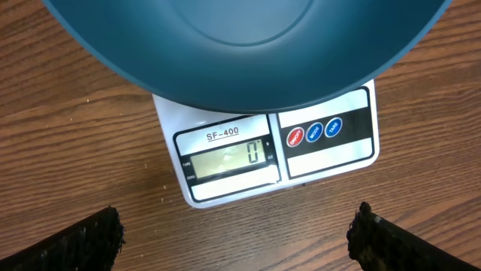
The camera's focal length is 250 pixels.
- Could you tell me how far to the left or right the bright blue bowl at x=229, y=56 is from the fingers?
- 0.6 cm left
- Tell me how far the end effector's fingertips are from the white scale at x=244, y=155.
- 8.4 cm
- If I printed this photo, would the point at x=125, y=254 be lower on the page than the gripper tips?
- yes
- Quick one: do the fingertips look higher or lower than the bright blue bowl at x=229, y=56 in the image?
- lower
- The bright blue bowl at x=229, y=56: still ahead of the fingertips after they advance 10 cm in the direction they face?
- no
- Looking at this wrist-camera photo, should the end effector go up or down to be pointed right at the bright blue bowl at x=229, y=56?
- up
